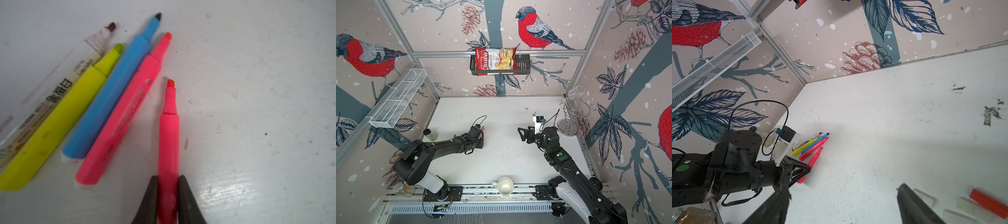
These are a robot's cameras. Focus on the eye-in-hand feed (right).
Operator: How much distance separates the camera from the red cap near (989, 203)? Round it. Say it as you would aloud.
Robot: seven inches
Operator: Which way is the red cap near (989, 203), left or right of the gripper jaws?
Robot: right
